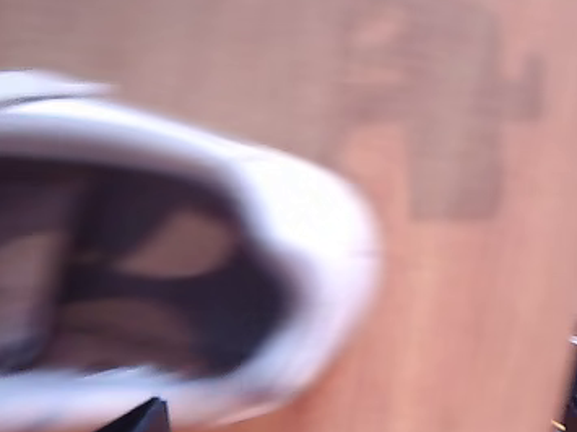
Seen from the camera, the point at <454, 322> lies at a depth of 25.8 cm.
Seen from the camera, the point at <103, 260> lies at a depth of 24.0 cm.
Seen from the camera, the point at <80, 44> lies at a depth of 27.2 cm.
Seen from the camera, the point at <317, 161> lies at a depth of 26.4 cm.
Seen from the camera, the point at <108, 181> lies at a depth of 23.2 cm.
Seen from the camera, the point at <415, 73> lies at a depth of 26.2 cm.
